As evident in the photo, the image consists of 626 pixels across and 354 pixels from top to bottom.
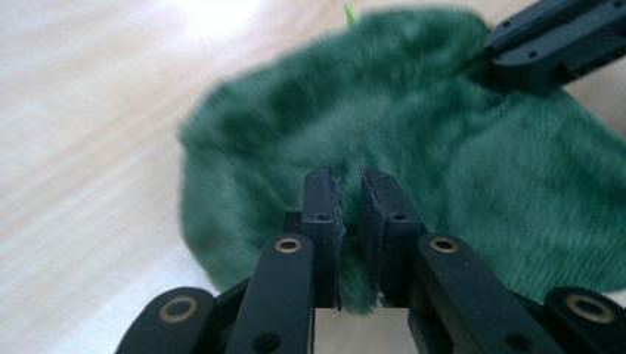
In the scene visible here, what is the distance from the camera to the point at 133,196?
15.9 centimetres

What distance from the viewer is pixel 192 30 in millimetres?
208

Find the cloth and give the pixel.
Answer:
(458,170)

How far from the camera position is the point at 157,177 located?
0.17 m

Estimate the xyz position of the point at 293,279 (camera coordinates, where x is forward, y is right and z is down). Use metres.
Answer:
(0.057, -0.004, 0.018)

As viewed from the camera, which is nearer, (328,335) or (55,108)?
(328,335)

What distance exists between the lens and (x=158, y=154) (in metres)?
0.17

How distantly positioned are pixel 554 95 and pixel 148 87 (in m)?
0.20

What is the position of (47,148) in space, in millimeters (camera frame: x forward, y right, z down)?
(165, -138, -15)

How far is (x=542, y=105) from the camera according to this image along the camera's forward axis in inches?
5.05

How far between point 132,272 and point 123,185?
0.04m

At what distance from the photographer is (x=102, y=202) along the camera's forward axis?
0.16 m

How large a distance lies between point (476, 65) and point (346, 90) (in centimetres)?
5.4

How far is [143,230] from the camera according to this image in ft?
0.50

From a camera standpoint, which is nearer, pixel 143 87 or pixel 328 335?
pixel 328 335

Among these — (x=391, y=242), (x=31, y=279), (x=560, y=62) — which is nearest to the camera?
(x=391, y=242)

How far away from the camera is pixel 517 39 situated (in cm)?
12.3

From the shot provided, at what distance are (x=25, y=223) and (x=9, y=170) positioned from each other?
3.2 centimetres
